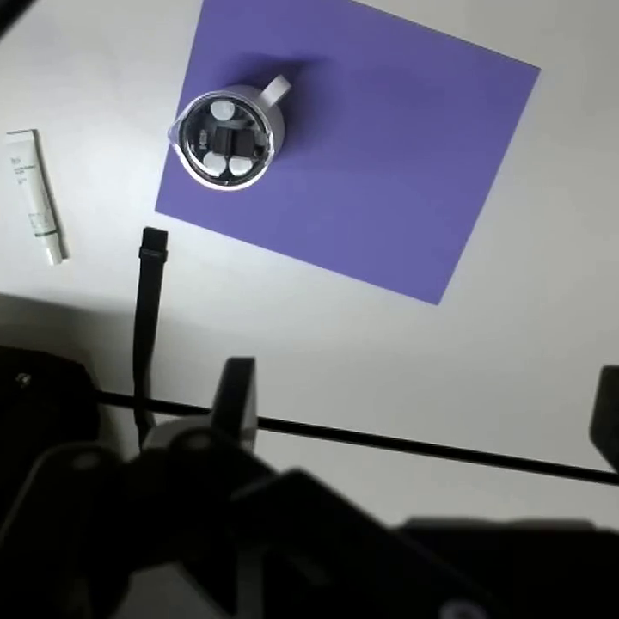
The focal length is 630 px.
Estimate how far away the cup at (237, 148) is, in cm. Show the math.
True size ≈ 8.5 cm
Edges: (224, 88), (246, 187)
Apparent size = sqrt((246 - 224)^2 + (187 - 88)^2) = 101 px
Distance from the camera = focal length * true size / apparent size = 630 * 8.5 / 101 = 53.0 cm
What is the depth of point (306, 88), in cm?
62.1
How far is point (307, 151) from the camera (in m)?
0.645
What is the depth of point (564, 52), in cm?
59.4
